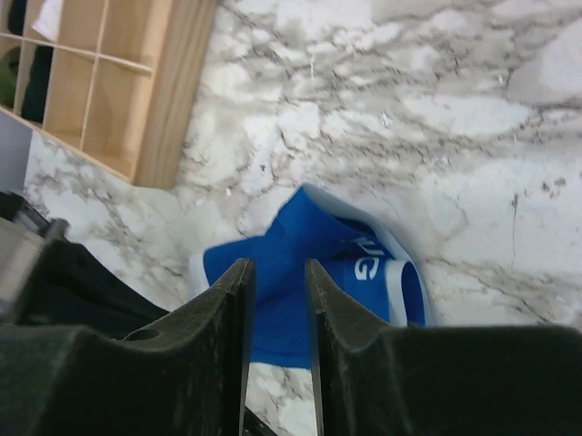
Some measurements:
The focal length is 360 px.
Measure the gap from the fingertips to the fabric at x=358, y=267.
9.9 centimeters from the fingertips.
